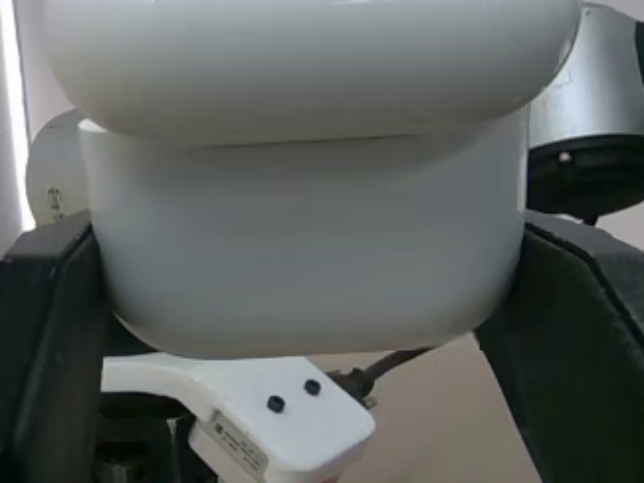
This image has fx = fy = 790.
What's the camera's distance to the spot at (276, 171)?
(a) 2.4 cm
(b) 4.4 cm
(c) 8.2 cm
(c)

What's the camera's distance to the spot at (603, 325)?
(a) 14.9 cm
(b) 29.7 cm
(c) 7.5 cm
(c)

What's the camera's distance to the white case at (306, 183)?
(a) 2.1 cm
(b) 16.2 cm
(c) 8.2 cm
(d) 4.2 cm
(c)

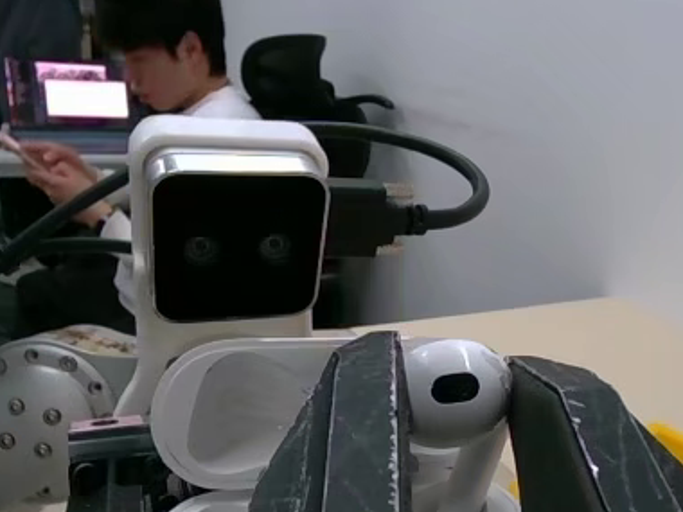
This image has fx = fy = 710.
What's the camera's distance to the person at (160, 70)?
(a) 125.2 cm
(b) 237.1 cm
(a)

What's the camera's distance to the spot at (139, 155)?
(a) 16.8 cm
(b) 27.2 cm
(c) 10.3 cm
(d) 6.4 cm
(a)

What's the camera's distance to the spot at (345, 473)?
(a) 6.4 cm
(b) 3.5 cm
(c) 1.9 cm
(d) 1.1 cm
(a)

